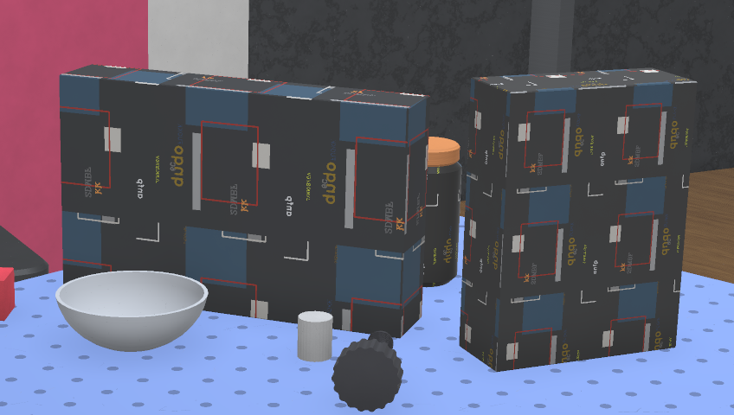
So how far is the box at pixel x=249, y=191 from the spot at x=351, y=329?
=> That's roughly 14 centimeters.
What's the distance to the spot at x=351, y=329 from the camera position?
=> That's 131 centimeters.
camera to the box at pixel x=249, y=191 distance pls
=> Approximately 131 centimeters.
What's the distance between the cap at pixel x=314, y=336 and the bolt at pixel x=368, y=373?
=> Somewhere around 11 centimeters.
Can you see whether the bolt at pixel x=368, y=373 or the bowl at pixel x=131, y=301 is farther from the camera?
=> My answer is the bowl.
